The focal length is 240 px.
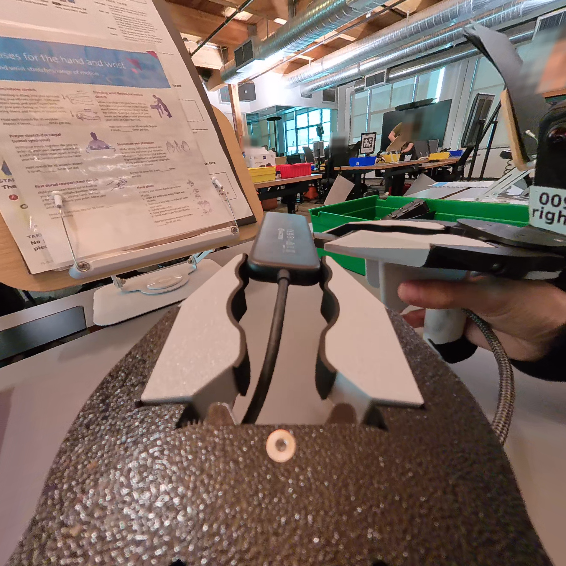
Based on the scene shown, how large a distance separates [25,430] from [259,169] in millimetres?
1983

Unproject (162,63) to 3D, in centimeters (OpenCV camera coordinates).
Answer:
(-18.5, -33.8, 36.5)

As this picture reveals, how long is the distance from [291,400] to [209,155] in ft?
1.226

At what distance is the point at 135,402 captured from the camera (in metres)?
0.062

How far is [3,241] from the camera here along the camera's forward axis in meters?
0.246

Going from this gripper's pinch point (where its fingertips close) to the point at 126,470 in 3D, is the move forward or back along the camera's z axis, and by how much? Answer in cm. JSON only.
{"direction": "back", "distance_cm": 10.6}

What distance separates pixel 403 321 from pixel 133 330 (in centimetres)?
35.5

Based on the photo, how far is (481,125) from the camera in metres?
1.739

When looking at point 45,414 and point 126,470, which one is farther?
point 45,414

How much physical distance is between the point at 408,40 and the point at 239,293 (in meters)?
7.015

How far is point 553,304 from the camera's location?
15.0 cm

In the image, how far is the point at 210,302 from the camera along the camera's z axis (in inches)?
3.79

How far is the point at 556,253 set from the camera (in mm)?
143

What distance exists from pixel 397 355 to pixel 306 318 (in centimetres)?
25.0

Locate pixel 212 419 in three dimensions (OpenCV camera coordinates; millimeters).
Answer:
(-17, 33, 58)

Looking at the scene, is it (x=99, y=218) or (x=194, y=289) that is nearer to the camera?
(x=99, y=218)

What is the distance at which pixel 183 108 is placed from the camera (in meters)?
0.369

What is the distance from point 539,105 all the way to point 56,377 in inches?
53.24

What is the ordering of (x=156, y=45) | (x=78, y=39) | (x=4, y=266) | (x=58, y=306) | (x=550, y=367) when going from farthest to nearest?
1. (x=58, y=306)
2. (x=156, y=45)
3. (x=78, y=39)
4. (x=4, y=266)
5. (x=550, y=367)

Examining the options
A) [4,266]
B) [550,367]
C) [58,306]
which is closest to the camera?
[550,367]

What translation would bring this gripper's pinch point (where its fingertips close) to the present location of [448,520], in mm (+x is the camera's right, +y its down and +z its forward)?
(28, 55, -112)

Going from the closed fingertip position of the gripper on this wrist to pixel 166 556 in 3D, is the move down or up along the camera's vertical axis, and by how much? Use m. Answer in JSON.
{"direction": "down", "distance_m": 0.057}

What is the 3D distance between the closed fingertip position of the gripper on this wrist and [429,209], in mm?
435

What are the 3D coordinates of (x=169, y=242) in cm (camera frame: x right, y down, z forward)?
(-15.1, -5.4, 31.6)

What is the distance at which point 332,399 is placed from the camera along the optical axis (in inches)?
3.00

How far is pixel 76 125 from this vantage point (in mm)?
293

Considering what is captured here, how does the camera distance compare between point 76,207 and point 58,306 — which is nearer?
point 76,207
